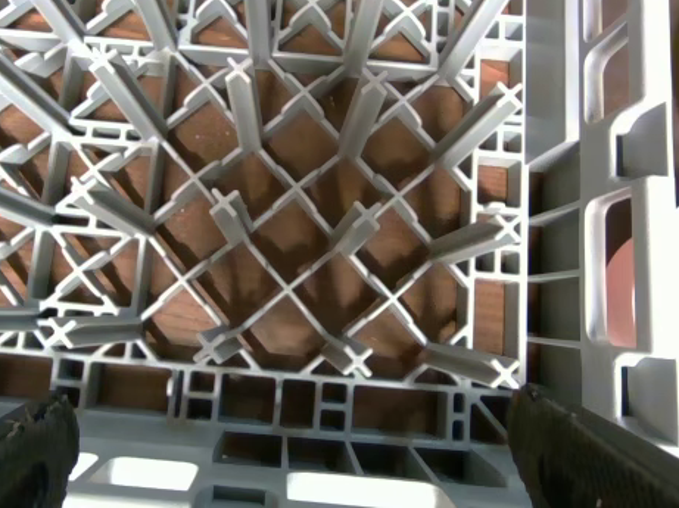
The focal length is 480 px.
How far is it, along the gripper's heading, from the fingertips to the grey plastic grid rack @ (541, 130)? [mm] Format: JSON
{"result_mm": 180}

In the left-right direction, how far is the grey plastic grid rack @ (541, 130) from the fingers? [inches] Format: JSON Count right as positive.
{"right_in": 5.2}

